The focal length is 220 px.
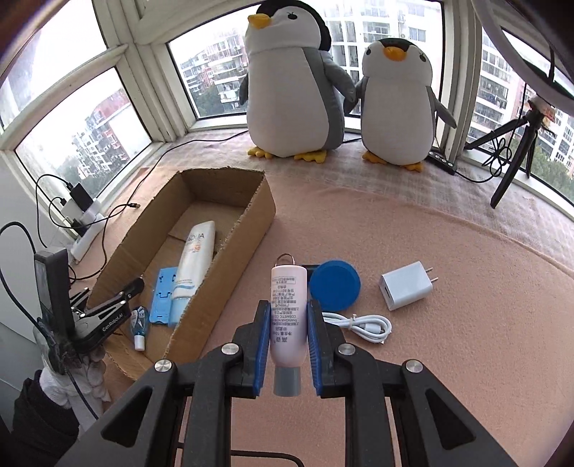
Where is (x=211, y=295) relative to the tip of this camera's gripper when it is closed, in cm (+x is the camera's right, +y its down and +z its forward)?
(-7.3, 0.6, 6.8)

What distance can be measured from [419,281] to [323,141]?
0.263 m

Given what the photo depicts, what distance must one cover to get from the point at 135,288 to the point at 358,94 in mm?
427

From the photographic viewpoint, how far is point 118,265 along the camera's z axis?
0.785ft

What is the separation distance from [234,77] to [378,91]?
0.366 metres

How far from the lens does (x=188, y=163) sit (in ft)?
1.448

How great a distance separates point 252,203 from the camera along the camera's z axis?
0.724 ft

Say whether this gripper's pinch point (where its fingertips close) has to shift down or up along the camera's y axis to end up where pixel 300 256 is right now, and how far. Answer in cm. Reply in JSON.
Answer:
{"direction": "up", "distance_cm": 2.9}

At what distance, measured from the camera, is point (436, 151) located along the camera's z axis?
0.324 meters

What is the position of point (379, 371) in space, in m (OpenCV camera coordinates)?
(0.033, 0.045, 0.068)

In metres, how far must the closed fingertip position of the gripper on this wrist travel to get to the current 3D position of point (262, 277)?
0.122

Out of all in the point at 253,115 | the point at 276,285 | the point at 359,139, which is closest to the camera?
the point at 276,285

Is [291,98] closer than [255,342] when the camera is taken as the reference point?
No

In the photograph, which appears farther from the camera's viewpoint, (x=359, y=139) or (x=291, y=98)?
(x=359, y=139)

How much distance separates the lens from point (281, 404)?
168 mm

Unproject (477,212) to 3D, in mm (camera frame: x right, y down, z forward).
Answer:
(289, -56, 244)

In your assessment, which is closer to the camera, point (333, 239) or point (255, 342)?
point (255, 342)

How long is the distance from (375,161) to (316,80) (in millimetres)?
164

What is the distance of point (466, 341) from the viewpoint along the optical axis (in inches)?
6.29

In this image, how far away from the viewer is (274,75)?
257 mm

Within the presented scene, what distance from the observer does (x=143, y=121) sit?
0.475m

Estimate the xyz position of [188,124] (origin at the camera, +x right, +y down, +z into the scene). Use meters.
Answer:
(-0.300, -0.375, 0.539)

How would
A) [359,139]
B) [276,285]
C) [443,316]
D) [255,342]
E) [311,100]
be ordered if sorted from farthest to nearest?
[359,139], [311,100], [443,316], [276,285], [255,342]

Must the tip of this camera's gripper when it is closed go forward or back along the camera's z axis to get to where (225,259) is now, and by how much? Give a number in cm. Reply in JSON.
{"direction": "forward", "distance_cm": 7.3}

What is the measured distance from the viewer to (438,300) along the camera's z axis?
0.632ft

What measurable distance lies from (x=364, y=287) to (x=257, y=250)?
0.131 meters

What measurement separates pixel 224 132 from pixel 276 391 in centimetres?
56.9
